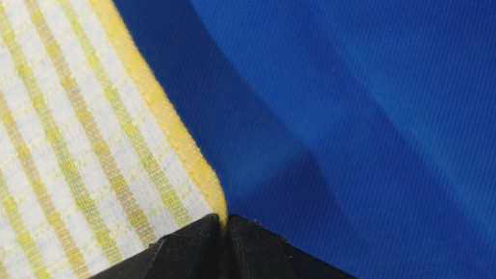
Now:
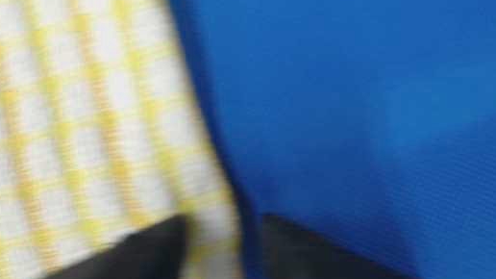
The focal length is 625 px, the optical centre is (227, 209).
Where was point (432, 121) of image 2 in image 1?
out of view
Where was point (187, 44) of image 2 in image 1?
out of view
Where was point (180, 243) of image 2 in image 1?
on the gripper
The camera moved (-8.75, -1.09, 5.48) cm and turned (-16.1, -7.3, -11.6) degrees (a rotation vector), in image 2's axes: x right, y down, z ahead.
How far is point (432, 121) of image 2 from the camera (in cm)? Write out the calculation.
Match in image 1: out of view, so can't triangulate
Estimated depth ≈ 15.9 cm
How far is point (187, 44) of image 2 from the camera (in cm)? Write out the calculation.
Match in image 1: out of view, so can't triangulate
Estimated depth ≈ 16.8 cm
